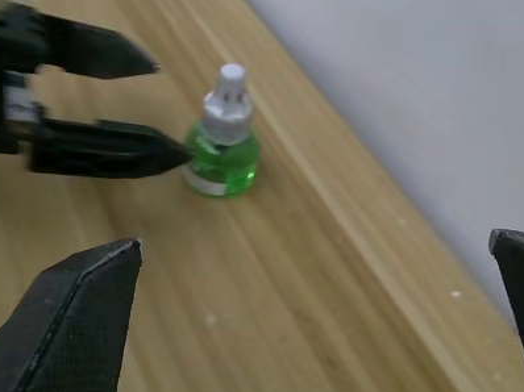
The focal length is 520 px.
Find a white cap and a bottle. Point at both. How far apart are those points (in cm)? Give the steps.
White cap: at (228, 107), depth ≈ 26.8 cm
Bottle: at (221, 142), depth ≈ 27.8 cm
Difference across the image ≈ 1.8 cm
Depth difference = 27.8 - 26.8 = 1.0 cm
Straight-line distance = √(difference across the image² + depth difference²) = √(1.8² + 1.0²) = 2.1 cm
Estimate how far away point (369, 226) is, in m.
0.301
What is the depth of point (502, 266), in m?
0.102
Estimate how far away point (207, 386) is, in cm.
22.9
